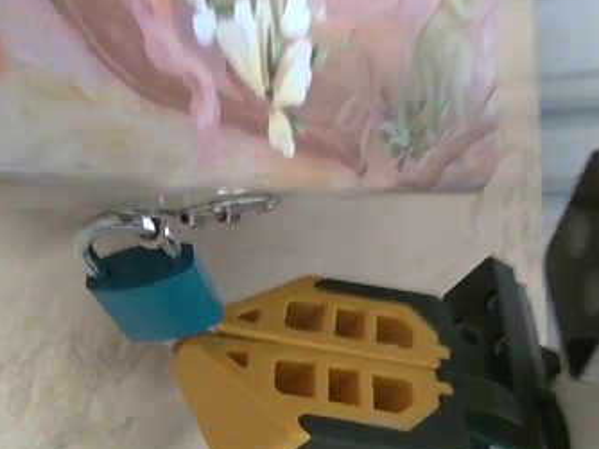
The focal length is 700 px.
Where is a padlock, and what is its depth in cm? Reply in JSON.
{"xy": [153, 288], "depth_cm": 15.0}
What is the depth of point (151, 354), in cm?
21.9
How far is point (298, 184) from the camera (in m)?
0.127
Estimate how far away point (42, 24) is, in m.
0.082
